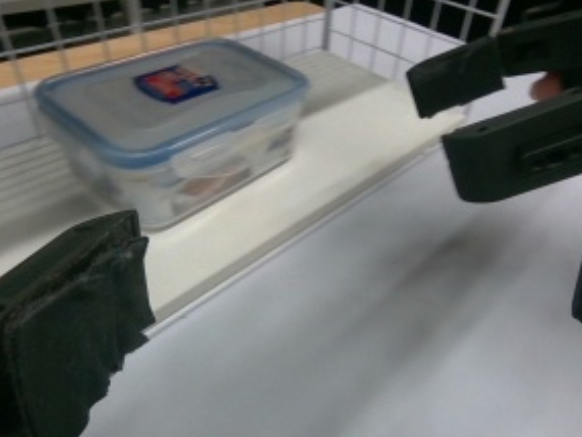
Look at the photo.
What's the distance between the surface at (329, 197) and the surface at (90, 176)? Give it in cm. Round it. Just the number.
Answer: 13
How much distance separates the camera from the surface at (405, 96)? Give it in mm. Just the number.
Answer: 357
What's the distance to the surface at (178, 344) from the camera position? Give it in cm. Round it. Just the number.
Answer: 20
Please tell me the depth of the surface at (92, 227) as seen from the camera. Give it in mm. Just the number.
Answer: 83
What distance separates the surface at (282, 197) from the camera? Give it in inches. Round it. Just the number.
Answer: 10
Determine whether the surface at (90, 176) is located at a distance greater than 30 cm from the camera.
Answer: no
